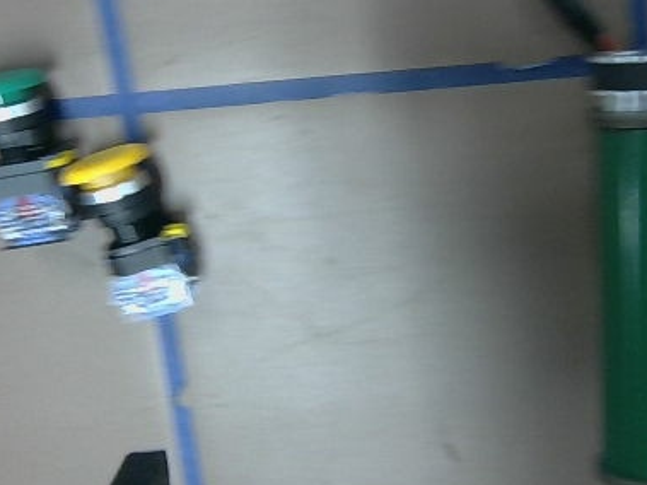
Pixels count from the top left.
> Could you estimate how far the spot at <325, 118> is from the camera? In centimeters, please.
Around 36.8 centimeters.
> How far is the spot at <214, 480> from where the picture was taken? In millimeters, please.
435 millimeters, roughly.
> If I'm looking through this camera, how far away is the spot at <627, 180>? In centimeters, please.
It's about 29.4 centimeters away.
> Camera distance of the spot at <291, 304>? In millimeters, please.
Somewhere near 399 millimeters.
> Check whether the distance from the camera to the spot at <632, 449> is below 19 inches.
yes
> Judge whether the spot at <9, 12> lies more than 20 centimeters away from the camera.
yes
